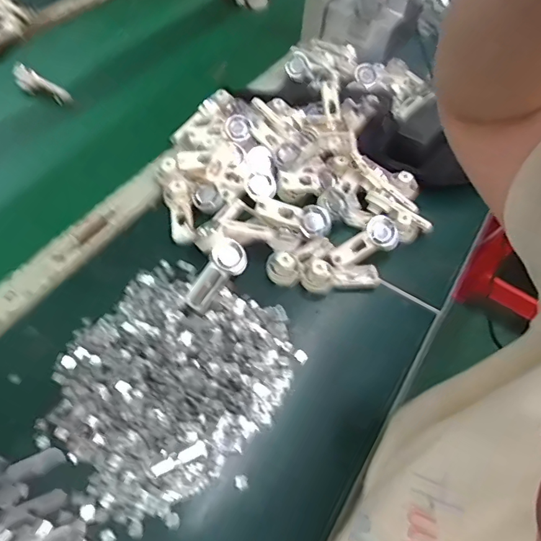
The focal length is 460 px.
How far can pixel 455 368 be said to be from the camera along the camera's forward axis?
63.7 cm

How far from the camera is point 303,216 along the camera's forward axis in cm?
59.3

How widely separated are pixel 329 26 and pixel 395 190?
0.40 metres

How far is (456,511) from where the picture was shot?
26.5 centimetres

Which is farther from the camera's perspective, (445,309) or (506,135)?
(445,309)

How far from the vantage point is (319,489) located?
451 mm

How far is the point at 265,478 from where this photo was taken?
44.5cm

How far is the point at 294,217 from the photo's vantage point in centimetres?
59.2

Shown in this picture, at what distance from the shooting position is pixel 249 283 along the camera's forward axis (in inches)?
22.47

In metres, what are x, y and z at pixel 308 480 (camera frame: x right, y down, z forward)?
(0.037, 0.205, 0.454)

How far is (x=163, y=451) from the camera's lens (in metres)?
0.45

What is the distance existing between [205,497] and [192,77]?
2.065 feet

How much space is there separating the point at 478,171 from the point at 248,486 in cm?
33.8

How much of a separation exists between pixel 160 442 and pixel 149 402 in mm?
42

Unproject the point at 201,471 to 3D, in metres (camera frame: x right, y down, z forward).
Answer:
(-0.065, 0.190, 0.439)

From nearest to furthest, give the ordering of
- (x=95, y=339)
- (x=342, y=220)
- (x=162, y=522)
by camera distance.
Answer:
(x=162, y=522), (x=95, y=339), (x=342, y=220)

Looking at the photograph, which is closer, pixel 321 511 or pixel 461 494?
pixel 461 494

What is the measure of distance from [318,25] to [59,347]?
0.73 meters

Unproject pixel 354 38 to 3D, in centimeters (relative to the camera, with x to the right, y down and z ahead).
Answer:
(15.1, -41.6, 83.3)

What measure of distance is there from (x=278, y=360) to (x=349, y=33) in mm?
626

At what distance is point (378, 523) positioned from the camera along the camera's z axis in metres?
0.29

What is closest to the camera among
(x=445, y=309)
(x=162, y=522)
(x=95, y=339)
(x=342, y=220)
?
(x=162, y=522)

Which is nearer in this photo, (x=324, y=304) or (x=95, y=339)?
(x=95, y=339)
